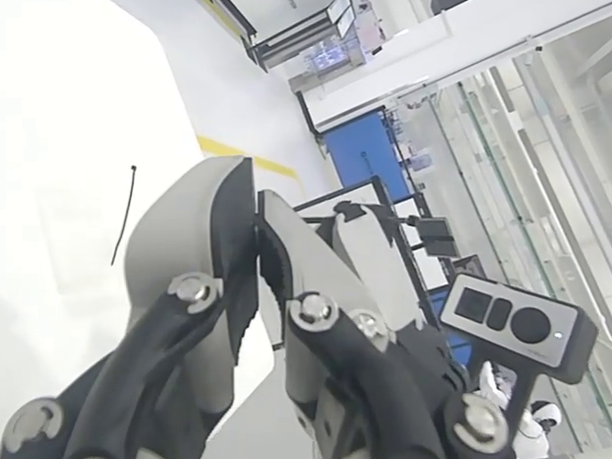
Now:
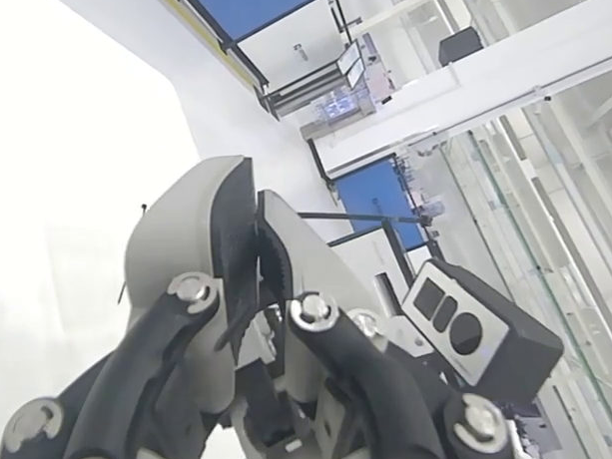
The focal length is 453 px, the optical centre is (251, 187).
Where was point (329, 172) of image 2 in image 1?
[318, 125]
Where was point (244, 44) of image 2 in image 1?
out of view
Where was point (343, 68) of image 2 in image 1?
[333, 16]
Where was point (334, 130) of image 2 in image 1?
[323, 82]
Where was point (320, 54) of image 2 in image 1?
[310, 1]
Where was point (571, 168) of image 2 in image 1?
[557, 119]
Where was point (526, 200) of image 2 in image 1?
[512, 152]
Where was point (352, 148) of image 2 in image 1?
[341, 100]
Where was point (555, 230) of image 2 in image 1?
[537, 180]
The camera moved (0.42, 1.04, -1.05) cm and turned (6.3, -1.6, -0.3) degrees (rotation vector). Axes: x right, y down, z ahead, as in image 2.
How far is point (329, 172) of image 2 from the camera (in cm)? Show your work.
Same point in image 1: (318, 125)
Lens distortion: small
With the camera's turn undone = (318, 125) rotated by (-6.3, 1.6, 0.3) degrees = (331, 175)
Shift in y = 175 - 172 = 3 px, too small to triangulate
Depth ~ 392.9 cm
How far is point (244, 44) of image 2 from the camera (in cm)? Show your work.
Same point in image 1: out of view, so can't triangulate
Depth ~ 304.3 cm
